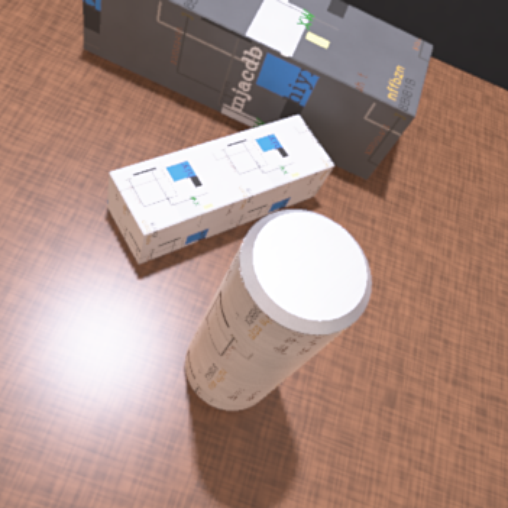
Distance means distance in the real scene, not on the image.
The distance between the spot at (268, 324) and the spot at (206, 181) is 15cm.
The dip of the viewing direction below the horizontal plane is 57 deg.
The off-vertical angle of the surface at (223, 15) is 89 deg.
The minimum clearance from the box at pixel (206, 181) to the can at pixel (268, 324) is 5cm.
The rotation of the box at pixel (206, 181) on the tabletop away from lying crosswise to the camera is 32 deg.
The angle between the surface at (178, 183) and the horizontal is 0 deg.
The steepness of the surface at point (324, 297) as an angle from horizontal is 0 deg.
